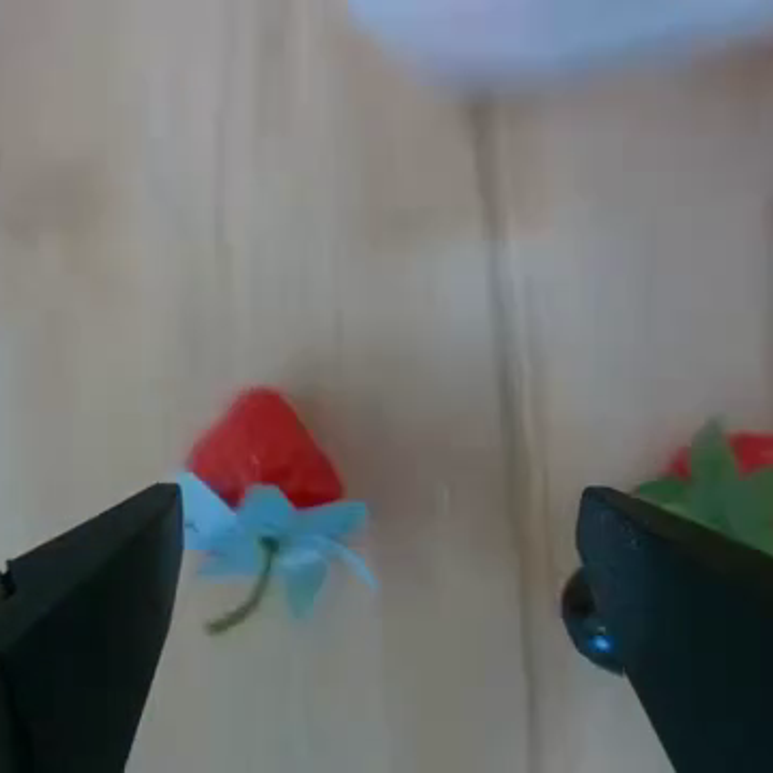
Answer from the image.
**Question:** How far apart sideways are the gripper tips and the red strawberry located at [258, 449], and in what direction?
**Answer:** For the red strawberry located at [258, 449]: 0.9 in to the left.

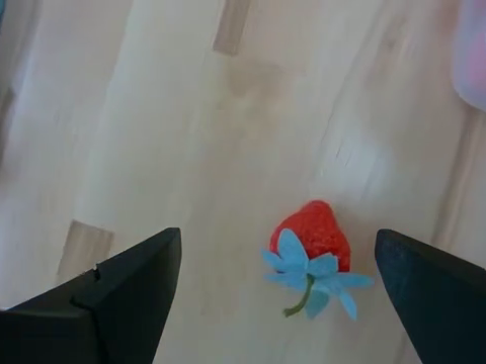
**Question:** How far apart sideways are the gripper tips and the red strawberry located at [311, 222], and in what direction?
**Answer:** For the red strawberry located at [311, 222]: 0.6 in to the right.

